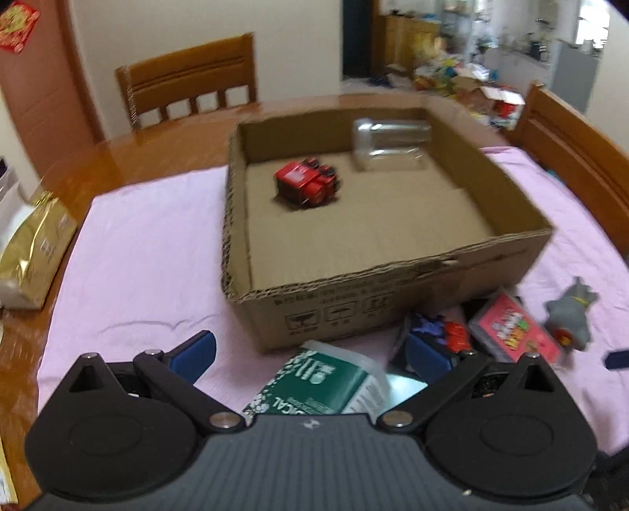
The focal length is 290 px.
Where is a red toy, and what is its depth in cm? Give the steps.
Pixel: (306, 183)
Edge pixels: (276, 190), (337, 176)
Span in the image = sqrt((337 - 276)^2 + (190 - 176)^2) = 63 px
Real span ≈ 6.2 cm
Distance = focal length * real span / span in the image = 290 * 6.2 / 63 = 28.5 cm
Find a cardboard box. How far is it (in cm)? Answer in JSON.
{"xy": [431, 238], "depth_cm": 25.4}
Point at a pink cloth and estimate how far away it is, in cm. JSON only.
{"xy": [140, 286], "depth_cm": 24.4}
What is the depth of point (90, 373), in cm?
7.1
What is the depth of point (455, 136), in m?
0.287
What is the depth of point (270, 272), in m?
0.234
